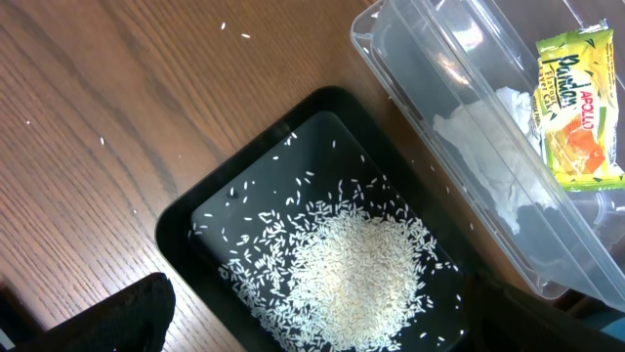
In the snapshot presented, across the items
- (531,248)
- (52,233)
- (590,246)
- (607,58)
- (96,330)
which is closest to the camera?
(96,330)

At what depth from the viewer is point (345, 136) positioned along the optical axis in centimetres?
28.6

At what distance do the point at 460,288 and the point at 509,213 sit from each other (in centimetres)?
8.3

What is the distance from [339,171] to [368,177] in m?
0.03

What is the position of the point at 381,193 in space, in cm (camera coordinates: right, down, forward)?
(6.0, 1.5, 28.9)

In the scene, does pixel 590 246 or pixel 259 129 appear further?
pixel 259 129

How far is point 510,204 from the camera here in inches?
10.46

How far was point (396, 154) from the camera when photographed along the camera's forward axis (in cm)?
27.7

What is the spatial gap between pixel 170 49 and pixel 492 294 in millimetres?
293

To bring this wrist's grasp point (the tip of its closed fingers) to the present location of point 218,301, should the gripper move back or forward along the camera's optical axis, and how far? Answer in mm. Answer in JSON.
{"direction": "forward", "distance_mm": 151}

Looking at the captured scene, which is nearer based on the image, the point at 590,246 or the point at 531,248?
the point at 590,246

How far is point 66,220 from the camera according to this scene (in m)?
0.26

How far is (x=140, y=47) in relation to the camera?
269 millimetres

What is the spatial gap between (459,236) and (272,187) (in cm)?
17.9

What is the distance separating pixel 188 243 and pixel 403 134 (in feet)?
0.70

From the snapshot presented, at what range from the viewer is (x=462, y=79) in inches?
8.28

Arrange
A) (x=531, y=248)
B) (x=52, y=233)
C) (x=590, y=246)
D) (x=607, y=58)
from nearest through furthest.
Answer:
(x=590, y=246), (x=607, y=58), (x=52, y=233), (x=531, y=248)

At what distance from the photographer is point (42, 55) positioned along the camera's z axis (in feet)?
0.85

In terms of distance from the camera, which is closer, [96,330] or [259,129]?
[96,330]

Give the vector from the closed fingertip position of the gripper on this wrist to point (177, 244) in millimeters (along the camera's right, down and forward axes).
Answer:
(-106, 19, 150)

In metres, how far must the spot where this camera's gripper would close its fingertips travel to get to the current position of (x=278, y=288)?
0.19

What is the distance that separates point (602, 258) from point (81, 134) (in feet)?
1.30

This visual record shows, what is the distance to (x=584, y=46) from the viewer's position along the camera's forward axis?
0.781ft

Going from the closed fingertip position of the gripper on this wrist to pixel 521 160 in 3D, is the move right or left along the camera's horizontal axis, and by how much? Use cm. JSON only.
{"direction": "right", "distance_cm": 14.0}

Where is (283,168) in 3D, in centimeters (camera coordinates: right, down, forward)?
(-2.7, -0.7, 27.8)

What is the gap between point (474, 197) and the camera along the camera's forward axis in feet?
0.98

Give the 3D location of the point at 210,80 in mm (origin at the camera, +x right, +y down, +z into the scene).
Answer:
(-91, -84, 276)
